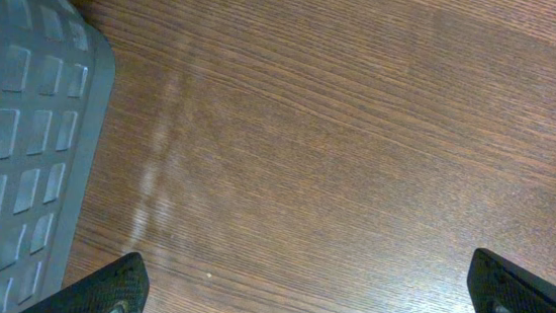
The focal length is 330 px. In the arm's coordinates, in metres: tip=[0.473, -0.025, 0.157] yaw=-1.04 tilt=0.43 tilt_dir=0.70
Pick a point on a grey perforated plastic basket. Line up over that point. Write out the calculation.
Grey perforated plastic basket: at (31, 122)
Where the gripper would land: (324, 188)
Gap right in the image ≈ -0.163 m
Gap up in the image ≈ 0.046 m
Image right, in the arm's axes = (cos(yaw), sin(yaw)) = (cos(-1.04), sin(-1.04)) = (0.506, -0.862)
Image up, in the arm's axes = (-sin(yaw), cos(yaw)) = (0.862, 0.506)
Move = gap right × image right + gap up × image up = -0.163 × (0.506, -0.862) + 0.046 × (0.862, 0.506) = (-0.043, 0.164) m
Target = tip + move = (0.473, -0.025) + (-0.043, 0.164) = (0.430, 0.139) m
Length of the move = √((-0.043)² + 0.164²) = 0.170 m
Lined up to begin with (within 0.02 m)? 0.170 ≥ 0.02, so no
